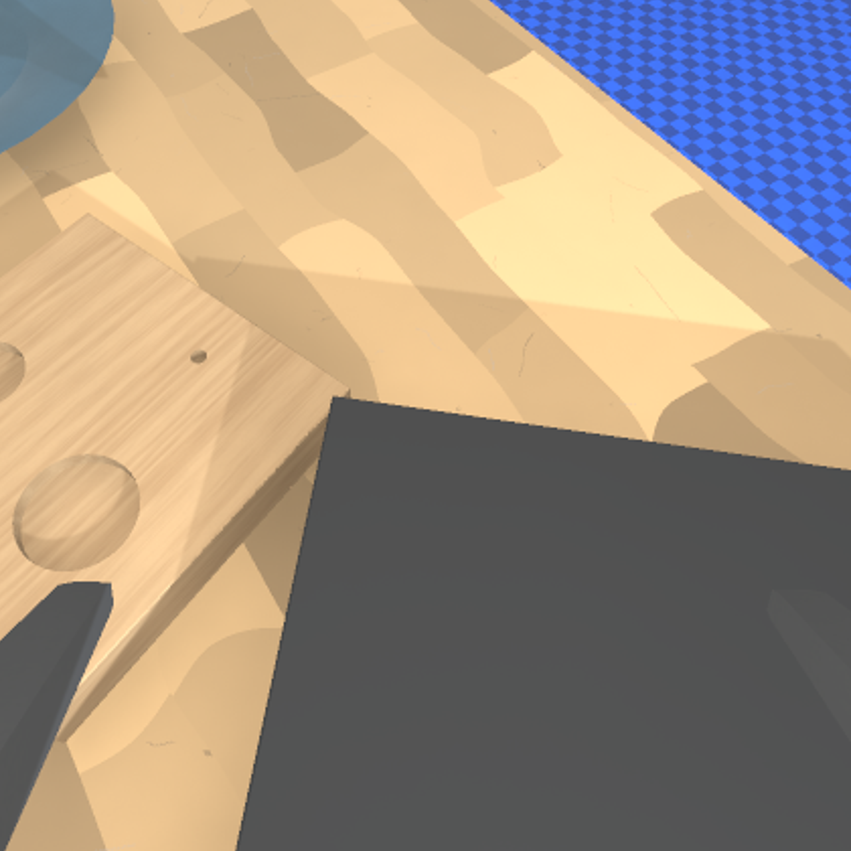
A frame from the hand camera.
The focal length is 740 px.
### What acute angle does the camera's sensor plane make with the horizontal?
29 deg

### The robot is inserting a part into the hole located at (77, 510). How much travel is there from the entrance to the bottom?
7 millimeters

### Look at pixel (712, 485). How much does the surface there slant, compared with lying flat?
0 deg

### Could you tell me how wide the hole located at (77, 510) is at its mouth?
40 millimeters

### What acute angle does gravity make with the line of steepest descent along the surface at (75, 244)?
90 deg

